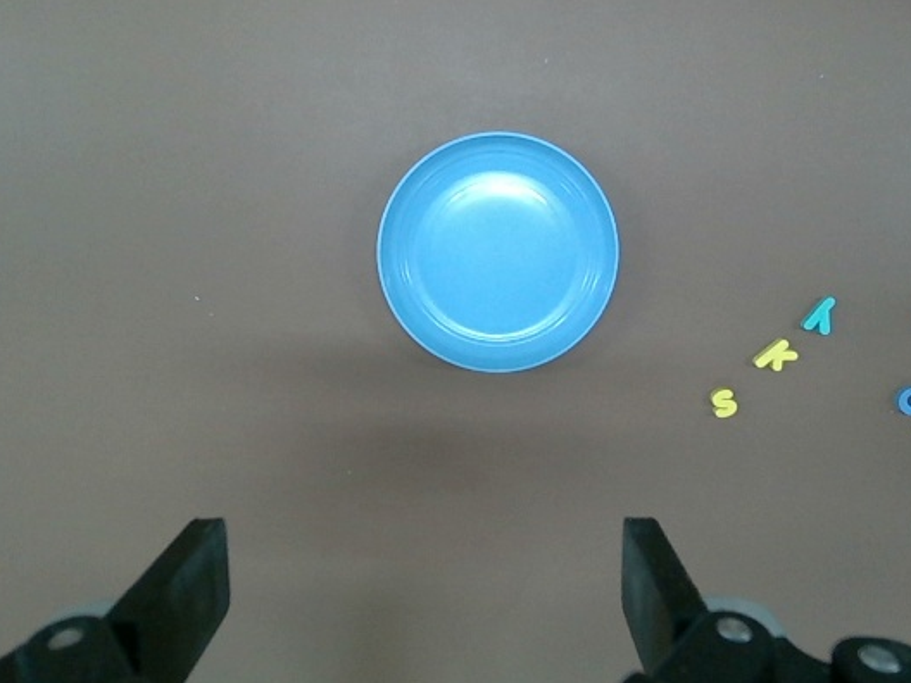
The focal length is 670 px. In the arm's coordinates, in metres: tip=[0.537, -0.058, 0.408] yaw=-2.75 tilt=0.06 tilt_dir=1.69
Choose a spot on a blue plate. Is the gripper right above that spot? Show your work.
Blue plate: pixel (496, 250)
Where the gripper would land: (464, 285)
Error right in the picture: about 0.027 m
Error up in the picture: about 0.028 m
Picture right, in the arm's axes = (cos(yaw), sin(yaw)) = (cos(-2.75), sin(-2.75)) = (-0.924, -0.382)
Picture up, in the arm's axes = (-sin(yaw), cos(yaw)) = (0.382, -0.924)
Move = error right * picture right + error up * picture up = 0.027 * (-0.924, -0.382) + 0.028 * (0.382, -0.924) = (-0.014, -0.036) m
Target = tip + move = (0.537, -0.058) + (-0.014, -0.036) = (0.523, -0.094) m
Length of the move = sqrt((-0.014)^2 + (-0.036)^2) = 0.039 m
Lined up (within 0.02 m)? 0.039 >= 0.02, so no
